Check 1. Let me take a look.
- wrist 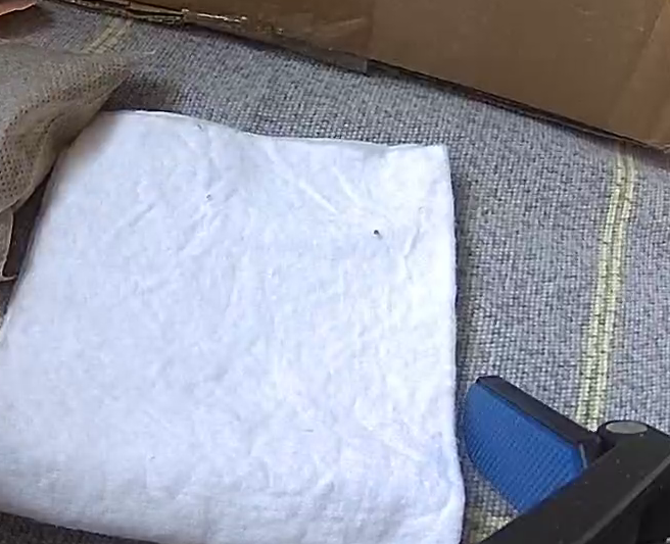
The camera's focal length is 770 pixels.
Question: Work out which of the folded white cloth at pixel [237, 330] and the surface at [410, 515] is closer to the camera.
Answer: surface at [410, 515]

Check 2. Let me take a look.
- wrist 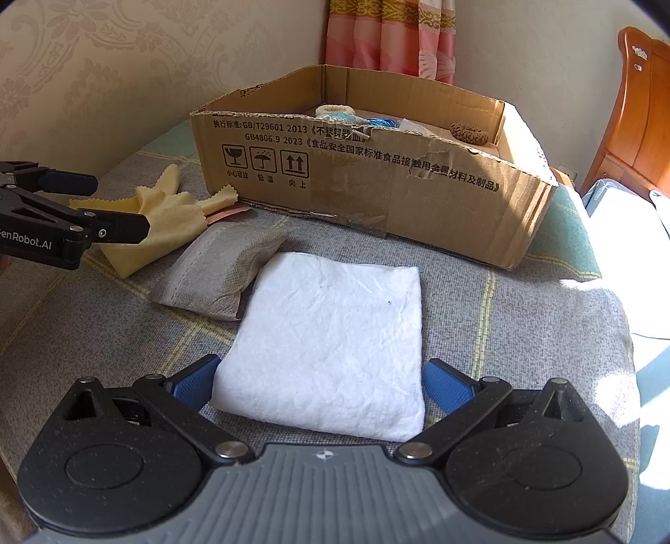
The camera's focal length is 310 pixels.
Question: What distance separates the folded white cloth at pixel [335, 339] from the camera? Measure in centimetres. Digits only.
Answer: 15.8

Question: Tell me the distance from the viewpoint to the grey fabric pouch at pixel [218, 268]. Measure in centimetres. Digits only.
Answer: 16.8

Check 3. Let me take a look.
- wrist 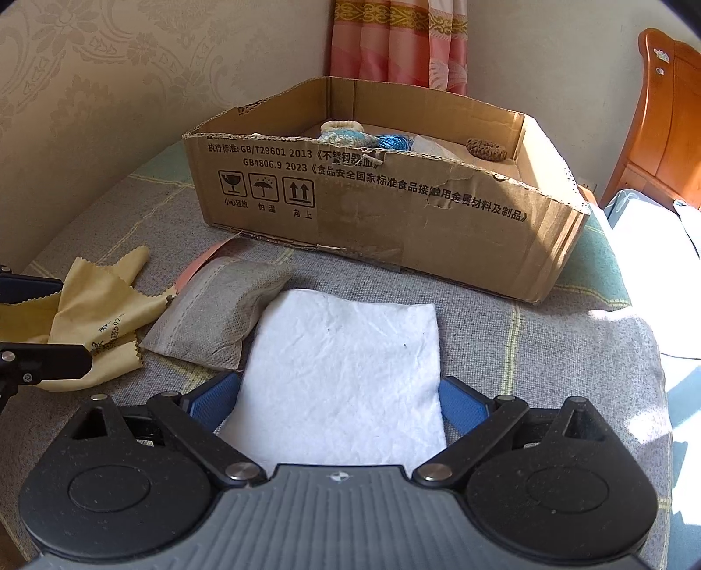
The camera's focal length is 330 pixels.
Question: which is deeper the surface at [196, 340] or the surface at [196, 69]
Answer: surface at [196, 69]

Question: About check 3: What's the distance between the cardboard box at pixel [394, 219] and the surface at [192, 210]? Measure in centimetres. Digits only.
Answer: 17.7

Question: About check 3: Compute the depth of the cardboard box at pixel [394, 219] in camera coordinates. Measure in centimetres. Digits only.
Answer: 17.6

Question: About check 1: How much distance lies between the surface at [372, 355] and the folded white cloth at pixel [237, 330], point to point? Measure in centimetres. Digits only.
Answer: 2.9

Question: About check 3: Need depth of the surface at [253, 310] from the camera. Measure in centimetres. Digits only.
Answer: 16.3

